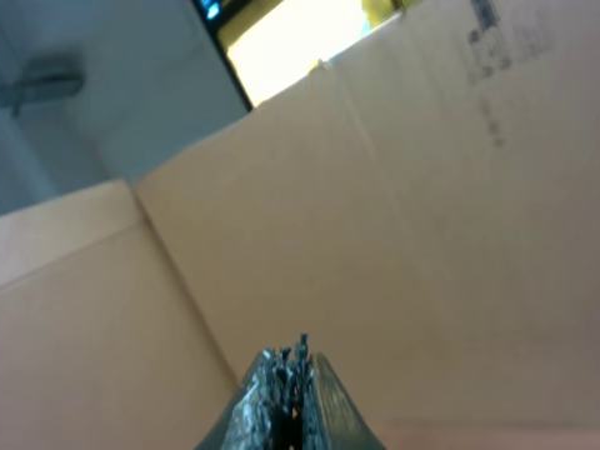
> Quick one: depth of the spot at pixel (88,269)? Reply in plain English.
Looking through the camera, the spot at pixel (88,269) is about 102.5 cm away.
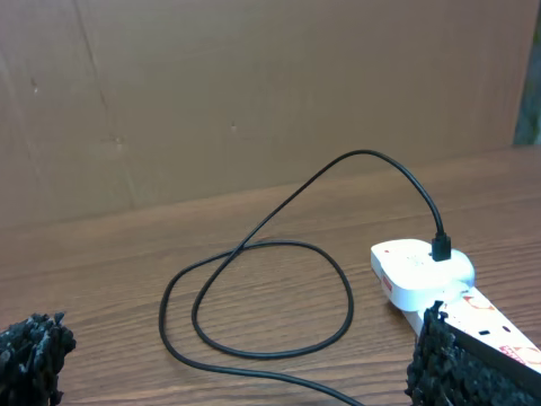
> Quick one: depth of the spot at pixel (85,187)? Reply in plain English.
Looking through the camera, the spot at pixel (85,187) is about 60.7 cm away.
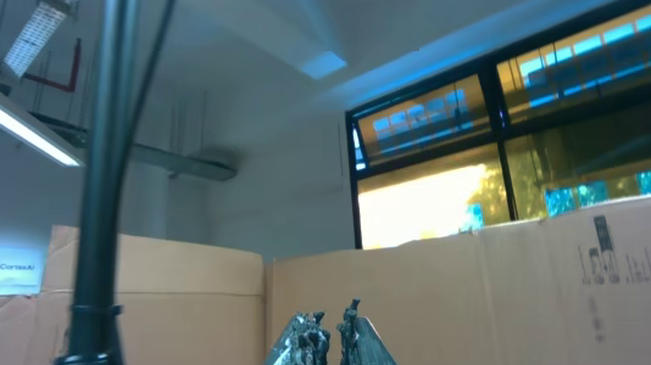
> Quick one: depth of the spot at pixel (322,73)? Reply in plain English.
Looking through the camera, the spot at pixel (322,73) is about 330.3 cm away.
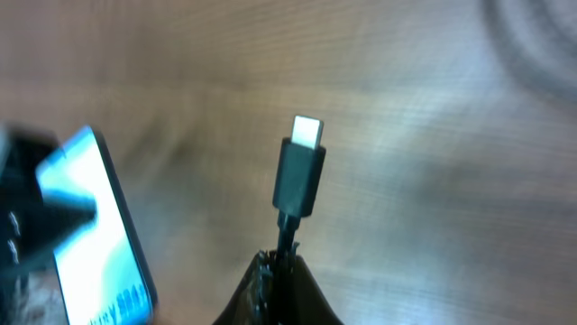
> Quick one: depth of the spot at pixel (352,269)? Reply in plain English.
Looking through the camera, the spot at pixel (352,269) is about 28.7 cm away.
